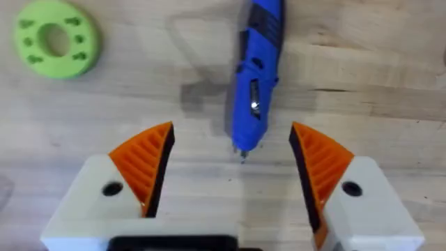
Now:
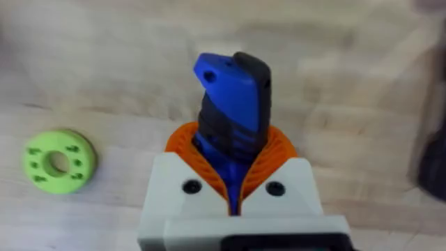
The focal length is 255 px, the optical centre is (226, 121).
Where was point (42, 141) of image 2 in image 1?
[37, 11]
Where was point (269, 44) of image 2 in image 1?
out of view
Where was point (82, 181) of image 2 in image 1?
[85, 64]
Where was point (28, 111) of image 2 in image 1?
out of view
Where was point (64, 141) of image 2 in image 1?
[63, 11]
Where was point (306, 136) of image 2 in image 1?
[339, 10]
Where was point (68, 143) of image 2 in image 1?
[68, 14]
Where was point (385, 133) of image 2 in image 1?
[426, 6]
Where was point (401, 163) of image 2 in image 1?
[438, 43]
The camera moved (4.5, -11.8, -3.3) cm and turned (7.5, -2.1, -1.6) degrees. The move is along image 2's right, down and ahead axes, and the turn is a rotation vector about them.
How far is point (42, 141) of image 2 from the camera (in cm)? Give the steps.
Match in image 1: (37, 11)
Lens distortion: small
Corrected for the turn = (37, 11) rotated by (-7.5, 2.1, 1.6) degrees = (62, 46)
Shift in y = 46 - 141 = -95 px
Pixels from centre = 46 - 121 = -75 px
Depth = (focal length × move down - pixels from centre × move ahead) / shift = (255 × (-11.8) - (-75) × (-3.3)) / (-95) = (-3009 - 247.5) / (-95) = -3256.5 / (-95) = 34.3 cm
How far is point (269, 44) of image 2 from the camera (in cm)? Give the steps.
Match in image 1: out of view, so can't triangulate
Estimated depth ≈ 34.5 cm
